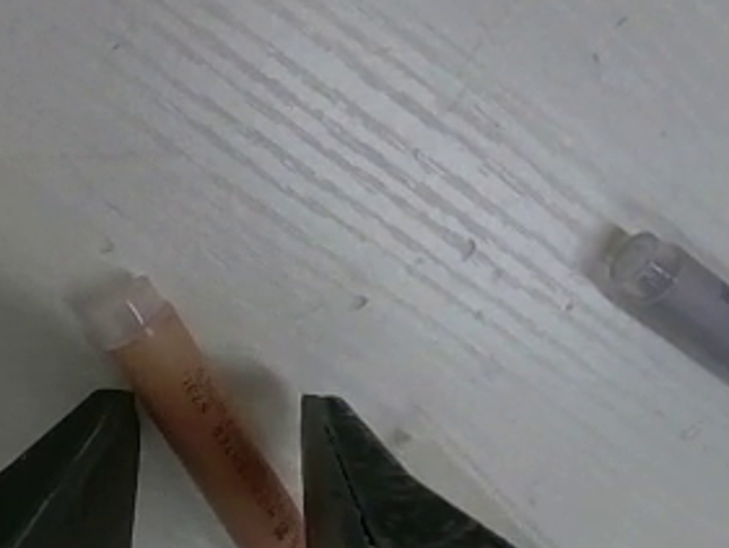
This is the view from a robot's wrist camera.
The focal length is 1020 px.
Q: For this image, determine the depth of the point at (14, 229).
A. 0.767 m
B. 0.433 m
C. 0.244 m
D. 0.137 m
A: D.
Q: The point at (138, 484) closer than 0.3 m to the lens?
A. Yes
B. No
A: A.
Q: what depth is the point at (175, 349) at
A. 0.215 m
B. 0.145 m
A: B.
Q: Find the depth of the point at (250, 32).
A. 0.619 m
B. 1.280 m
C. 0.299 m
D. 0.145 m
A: D.
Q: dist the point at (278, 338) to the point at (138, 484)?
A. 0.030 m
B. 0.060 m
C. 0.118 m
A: A.
